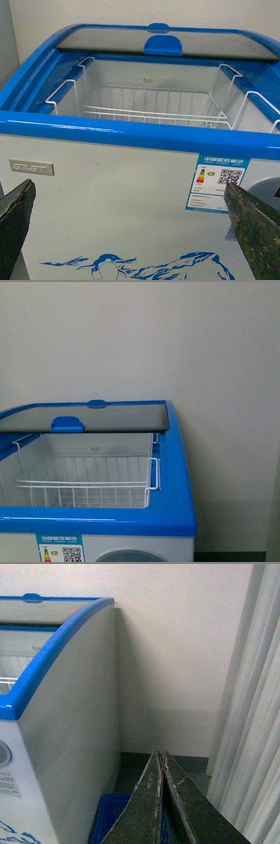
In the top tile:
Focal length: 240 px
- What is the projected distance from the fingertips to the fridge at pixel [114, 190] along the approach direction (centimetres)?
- 20.2 centimetres.
